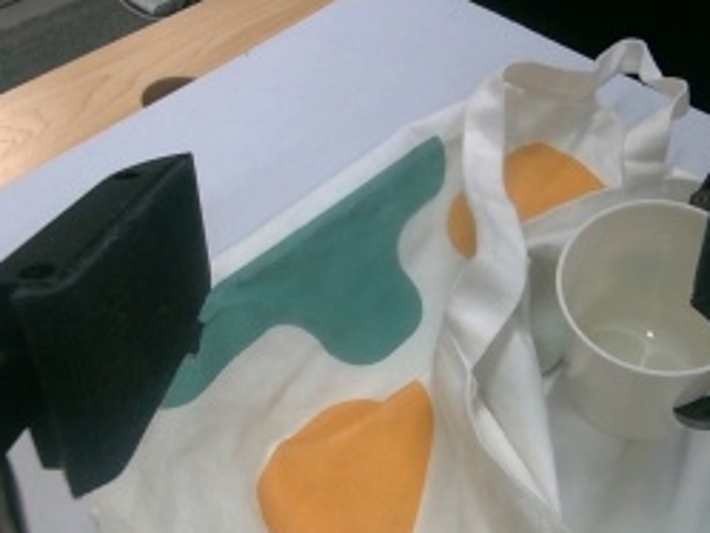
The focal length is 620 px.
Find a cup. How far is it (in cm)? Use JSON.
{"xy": [645, 243], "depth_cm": 27.7}
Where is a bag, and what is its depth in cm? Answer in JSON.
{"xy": [343, 466], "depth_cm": 25.9}
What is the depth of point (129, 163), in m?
0.37
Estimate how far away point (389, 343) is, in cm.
31.0
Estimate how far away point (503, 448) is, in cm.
22.7
